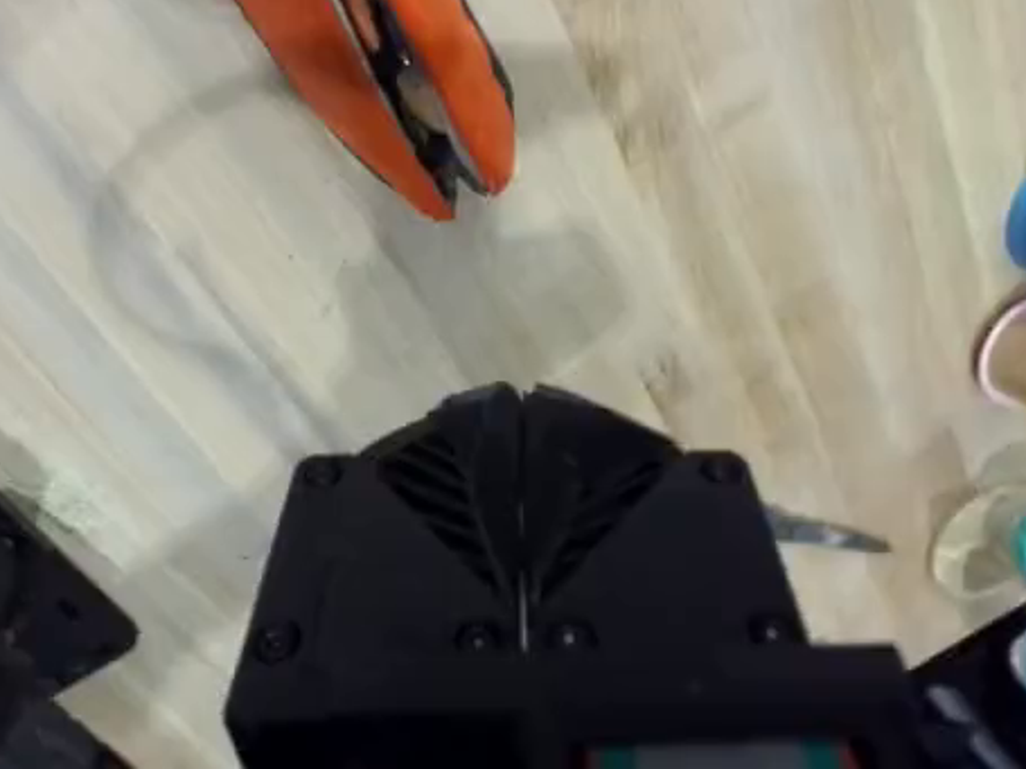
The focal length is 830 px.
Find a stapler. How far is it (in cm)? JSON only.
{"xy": [443, 134], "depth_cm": 35.3}
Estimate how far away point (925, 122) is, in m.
0.483
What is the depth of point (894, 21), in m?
0.454
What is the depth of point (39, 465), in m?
0.439
